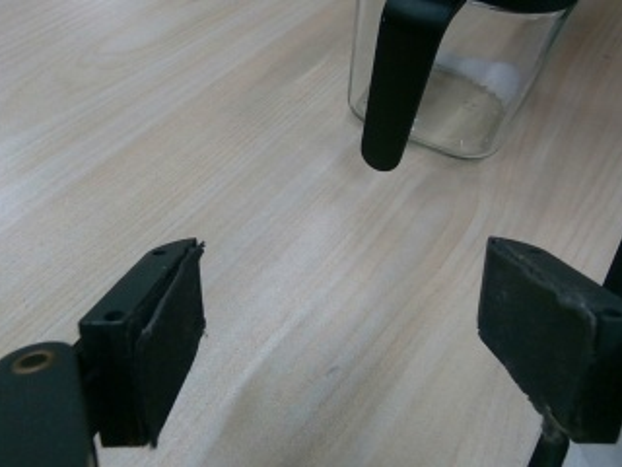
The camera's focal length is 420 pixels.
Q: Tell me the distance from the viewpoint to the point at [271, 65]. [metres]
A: Roughly 0.226 metres
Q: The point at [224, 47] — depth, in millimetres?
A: Roughly 235 millimetres
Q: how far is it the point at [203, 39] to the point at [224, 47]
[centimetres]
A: Roughly 1.5 centimetres
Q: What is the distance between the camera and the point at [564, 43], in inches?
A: Roughly 9.4 inches
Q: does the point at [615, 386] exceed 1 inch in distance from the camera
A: Yes
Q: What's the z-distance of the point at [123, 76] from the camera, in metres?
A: Roughly 0.219 metres
